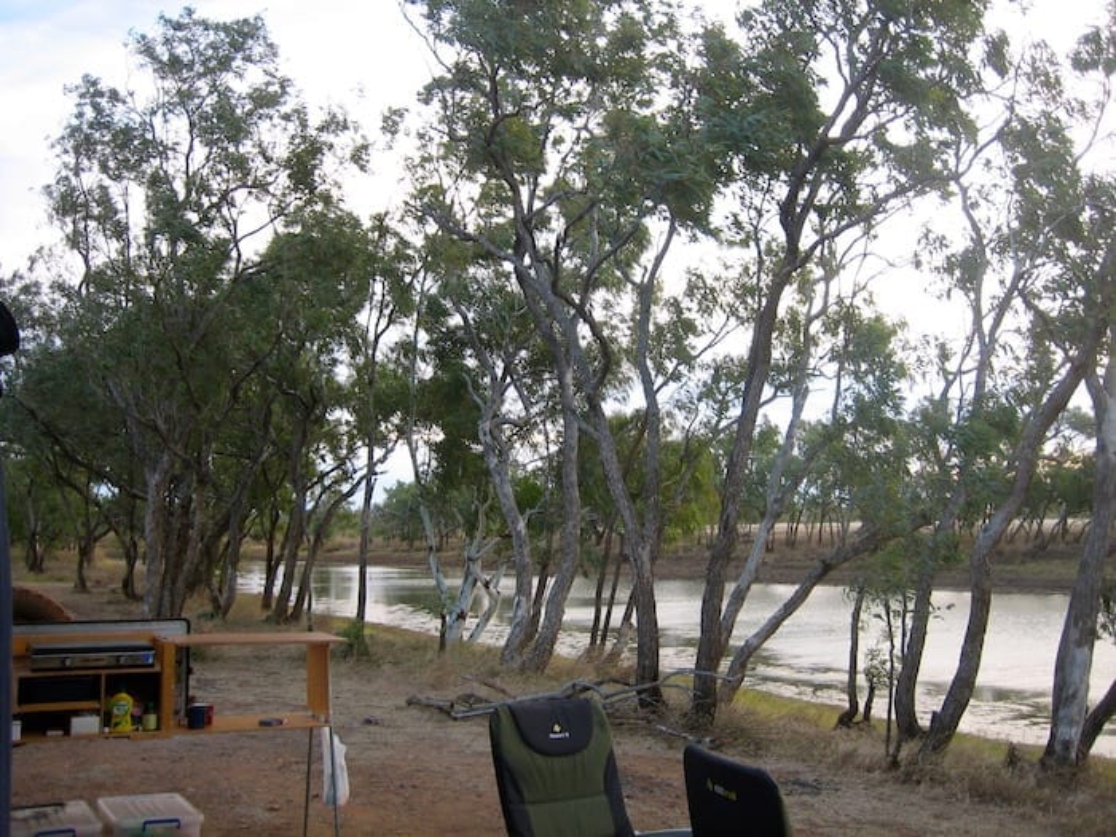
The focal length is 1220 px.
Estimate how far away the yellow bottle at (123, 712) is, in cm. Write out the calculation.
Endpoints: (122, 691), (121, 734)
Physical span ≈ 17.2 cm
Span in the image = √((122 − 121)² + (734 − 691)²) = 43 px
Distance from the camera = focal length × physical span / span in the image = 1220 × 17.2 / 43 = 488.0 cm
